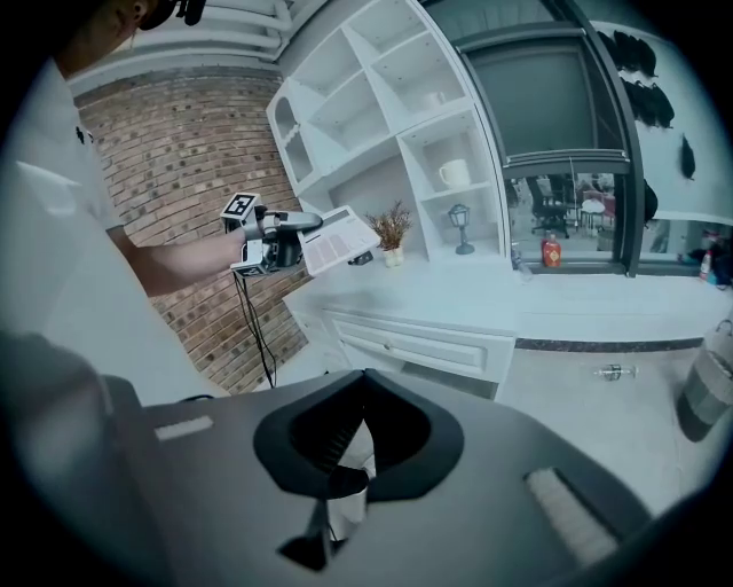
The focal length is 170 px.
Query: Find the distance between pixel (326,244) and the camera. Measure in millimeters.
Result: From the lens, pixel (326,244) is about 279 mm away.
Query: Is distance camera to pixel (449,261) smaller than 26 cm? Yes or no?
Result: No.
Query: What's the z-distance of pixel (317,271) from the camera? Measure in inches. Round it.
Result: The depth of pixel (317,271) is 9 in.
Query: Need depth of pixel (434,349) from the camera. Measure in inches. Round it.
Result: The depth of pixel (434,349) is 16 in.
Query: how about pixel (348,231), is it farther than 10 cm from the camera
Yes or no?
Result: Yes.
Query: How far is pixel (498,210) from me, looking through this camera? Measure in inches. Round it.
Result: Pixel (498,210) has a depth from the camera of 17 in.
